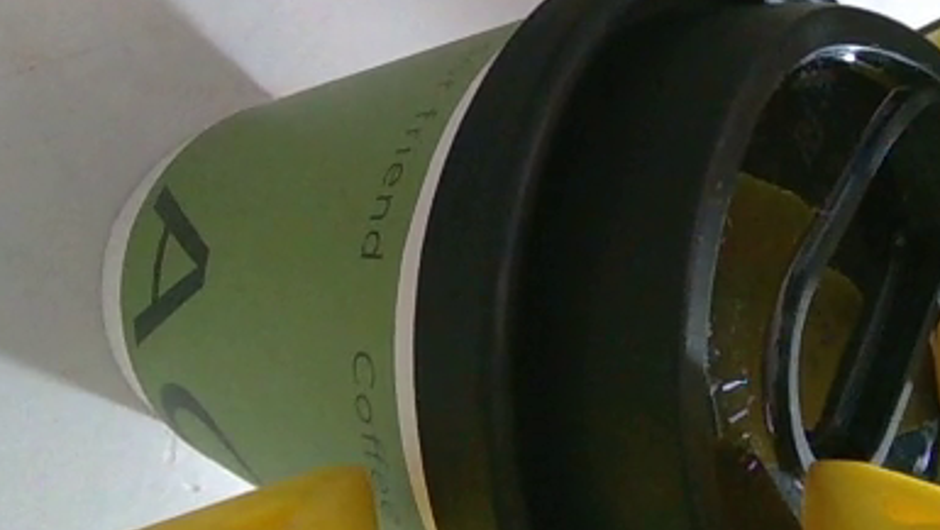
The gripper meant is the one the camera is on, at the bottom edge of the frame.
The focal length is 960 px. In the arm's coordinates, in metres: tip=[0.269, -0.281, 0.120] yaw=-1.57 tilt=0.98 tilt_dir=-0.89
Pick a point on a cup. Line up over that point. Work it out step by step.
Cup: at (323, 306)
Going straight down, the gripper lands at: (583, 514)
Error right in the image ≈ -0.014 m
Error up in the image ≈ 0.020 m
Image right, in the arm's axes = (cos(yaw), sin(yaw)) = (cos(-1.57), sin(-1.57)) = (0.001, -1.000)
Image up, in the arm's axes = (-sin(yaw), cos(yaw)) = (1.000, 0.001)
Move = error right · image right + error up · image up = -0.014 · (0.001, -1.000) + 0.020 · (1.000, 0.001) = (0.020, 0.014) m
Target = tip + move = (0.269, -0.281) + (0.020, 0.014) = (0.289, -0.267) m
Distance to move = √(0.020² + 0.014²) = 0.024 m
Lined up before the move (within 0.02 m)? 0.024 ≥ 0.02, so no
